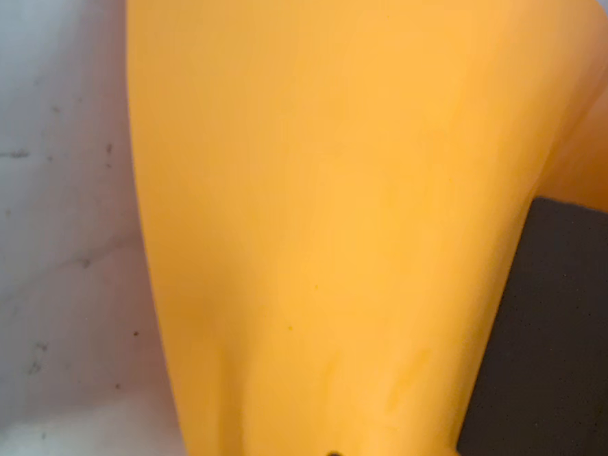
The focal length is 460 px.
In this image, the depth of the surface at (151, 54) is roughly 3.5 in.
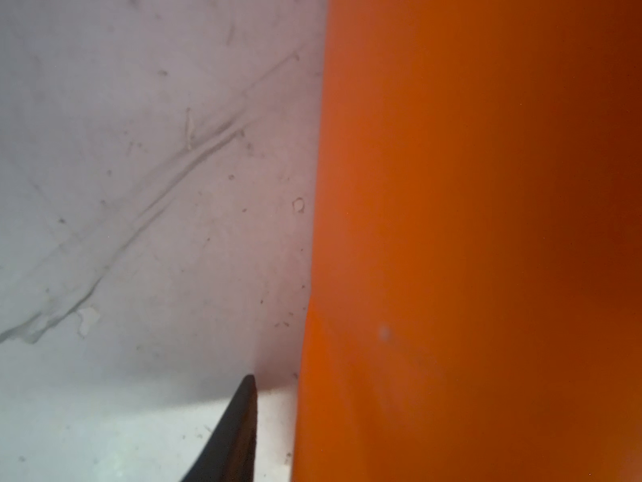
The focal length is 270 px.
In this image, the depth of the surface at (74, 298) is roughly 3.1 in.
